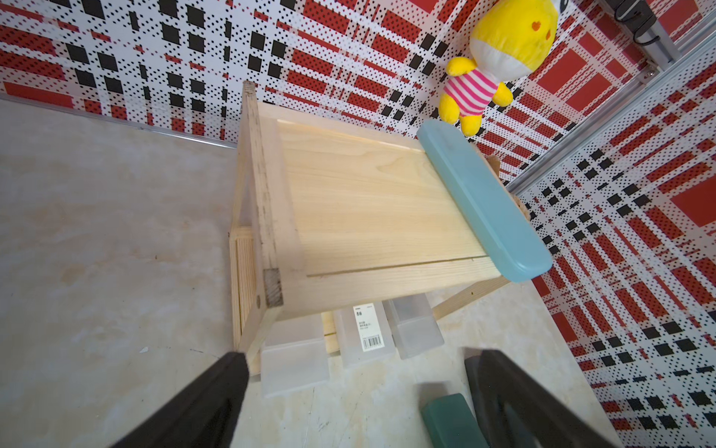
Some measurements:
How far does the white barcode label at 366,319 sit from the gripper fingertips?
26.0 centimeters
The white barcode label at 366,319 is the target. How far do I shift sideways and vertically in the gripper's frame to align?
right by 0.7 centimeters and down by 18.0 centimeters
